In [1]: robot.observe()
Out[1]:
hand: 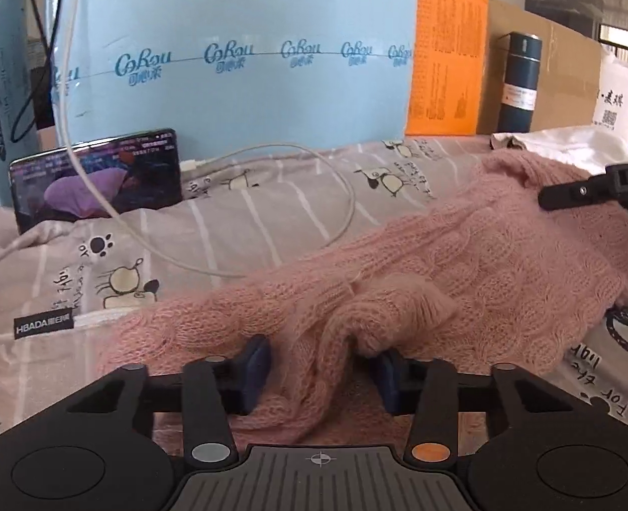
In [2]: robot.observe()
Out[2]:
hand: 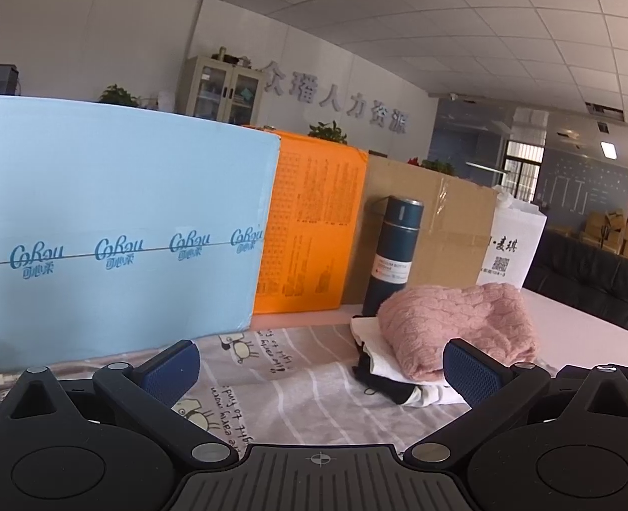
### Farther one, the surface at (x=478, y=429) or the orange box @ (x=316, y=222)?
The orange box @ (x=316, y=222).

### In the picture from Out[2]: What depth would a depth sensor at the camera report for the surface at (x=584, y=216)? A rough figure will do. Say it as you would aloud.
Five hundred sixty-four centimetres.

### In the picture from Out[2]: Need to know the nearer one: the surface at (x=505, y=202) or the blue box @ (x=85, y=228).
The blue box @ (x=85, y=228).

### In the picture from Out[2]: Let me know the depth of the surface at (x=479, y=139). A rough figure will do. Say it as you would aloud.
Five hundred ninety-six centimetres.

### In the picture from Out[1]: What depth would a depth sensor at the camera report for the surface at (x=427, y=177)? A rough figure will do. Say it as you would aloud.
Thirty-seven centimetres.

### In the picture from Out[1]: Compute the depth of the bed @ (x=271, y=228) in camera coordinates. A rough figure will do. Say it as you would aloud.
Twenty-nine centimetres.

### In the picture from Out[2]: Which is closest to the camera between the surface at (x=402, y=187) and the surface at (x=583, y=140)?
The surface at (x=402, y=187).

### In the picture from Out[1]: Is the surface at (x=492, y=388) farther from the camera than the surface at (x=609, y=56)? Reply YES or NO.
NO.

